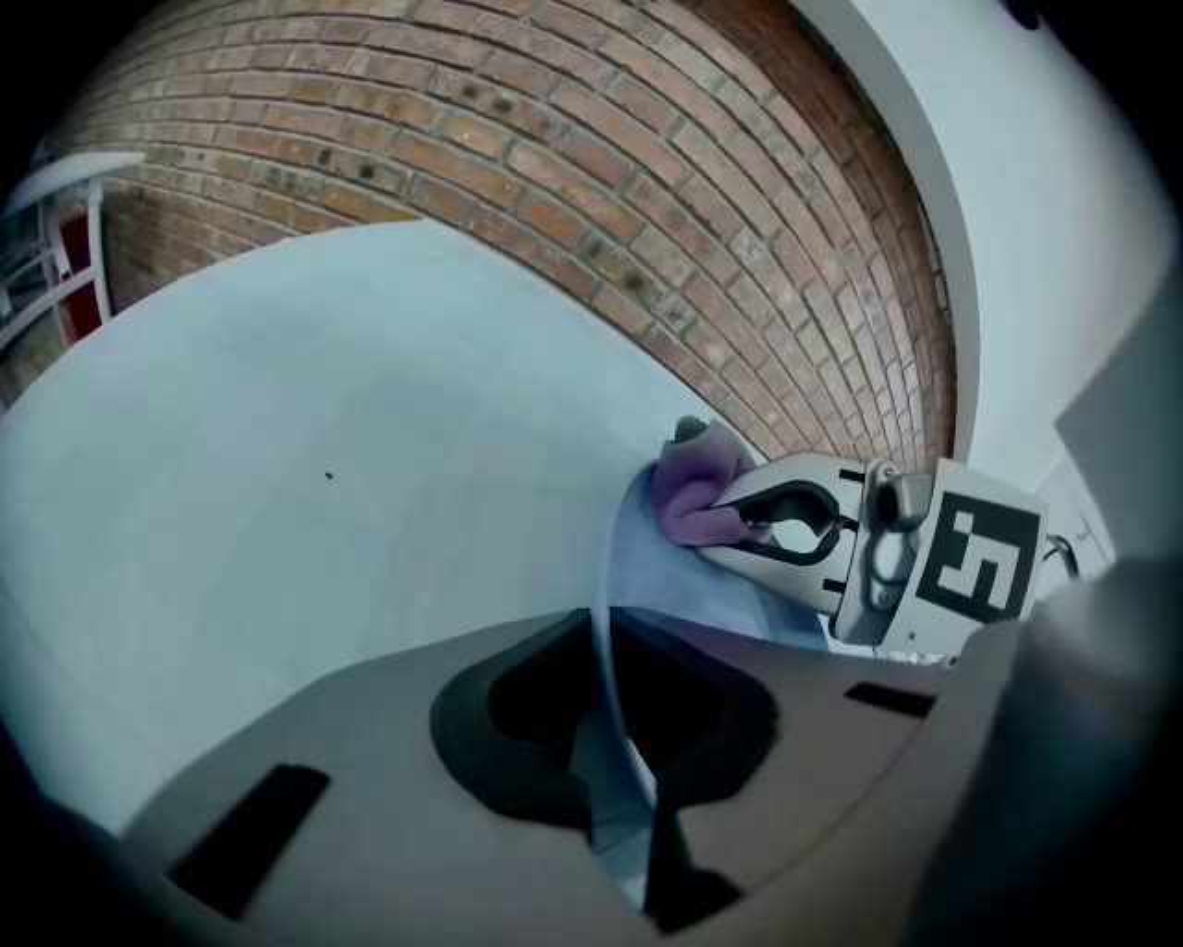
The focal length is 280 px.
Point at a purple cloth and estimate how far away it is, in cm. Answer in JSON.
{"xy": [692, 474], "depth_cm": 16.9}
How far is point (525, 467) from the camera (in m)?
0.153
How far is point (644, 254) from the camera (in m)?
0.382
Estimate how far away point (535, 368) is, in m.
0.219
